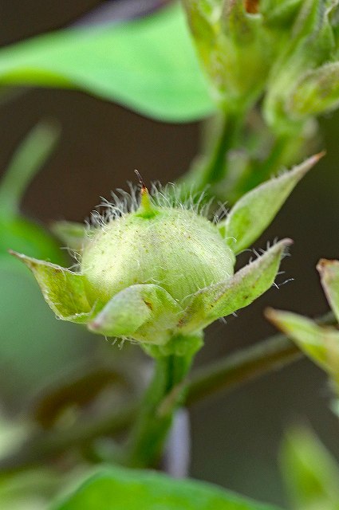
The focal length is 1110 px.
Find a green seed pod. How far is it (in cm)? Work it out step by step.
Position in the image: (165, 265)
Endpoints: (48, 301), (318, 158)
Span in pixels = sqrt((318 - 48)^2 + (301 - 158)^2) = 306 px
True span: about 1.7 cm
Distance = focal length * true span / span in pixels = 1110 * 1.7 / 306 = 6.2 cm
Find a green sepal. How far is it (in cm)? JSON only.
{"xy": [234, 290], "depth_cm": 6.2}
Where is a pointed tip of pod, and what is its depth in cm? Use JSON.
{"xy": [146, 203], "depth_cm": 6.4}
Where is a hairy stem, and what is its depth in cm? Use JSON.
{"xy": [157, 410], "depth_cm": 7.5}
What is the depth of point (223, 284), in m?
0.061
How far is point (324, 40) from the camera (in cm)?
7.3
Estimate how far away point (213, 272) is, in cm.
6.2
